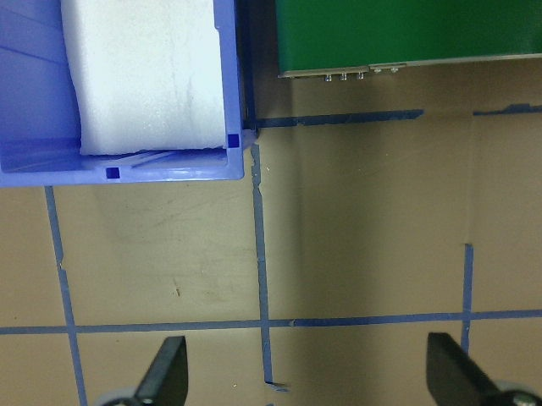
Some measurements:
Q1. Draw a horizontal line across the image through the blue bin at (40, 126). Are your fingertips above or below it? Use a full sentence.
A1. The fingertips appear below the blue bin at (40, 126) in the image.

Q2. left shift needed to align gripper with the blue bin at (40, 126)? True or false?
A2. True.

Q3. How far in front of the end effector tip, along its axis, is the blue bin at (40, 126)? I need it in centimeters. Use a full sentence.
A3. The approach-axis offset between the TCP and the blue bin at (40, 126) is 20.6 centimeters.

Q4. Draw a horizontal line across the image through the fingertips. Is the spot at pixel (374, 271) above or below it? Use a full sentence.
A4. The spot at pixel (374, 271) appears above the fingertips in the image.

